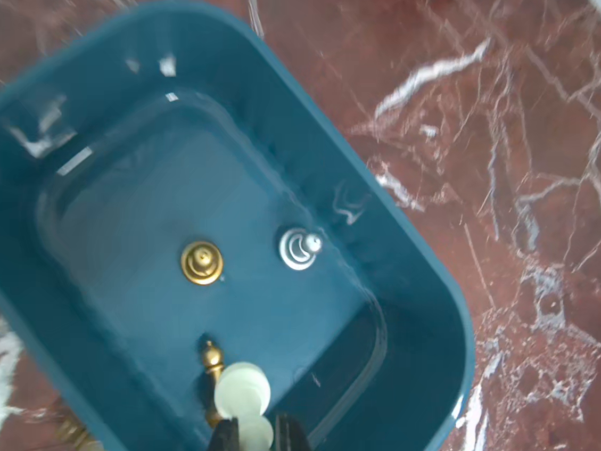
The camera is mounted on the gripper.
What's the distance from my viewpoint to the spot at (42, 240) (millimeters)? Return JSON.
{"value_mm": 185}
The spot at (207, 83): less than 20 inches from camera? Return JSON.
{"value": true}
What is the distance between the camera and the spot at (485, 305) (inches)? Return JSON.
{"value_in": 11.0}
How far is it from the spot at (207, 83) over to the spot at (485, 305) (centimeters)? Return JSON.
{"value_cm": 24.5}
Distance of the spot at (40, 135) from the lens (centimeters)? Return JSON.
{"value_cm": 17.4}
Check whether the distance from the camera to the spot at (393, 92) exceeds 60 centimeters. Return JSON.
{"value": false}
